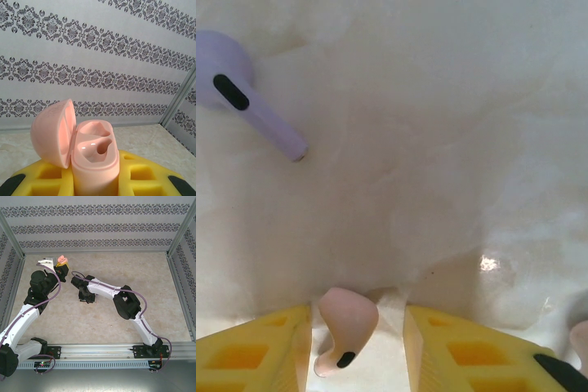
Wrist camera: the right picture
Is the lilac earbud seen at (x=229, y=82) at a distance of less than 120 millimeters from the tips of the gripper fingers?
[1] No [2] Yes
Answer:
[2]
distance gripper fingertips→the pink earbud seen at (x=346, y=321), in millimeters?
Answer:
14 millimeters
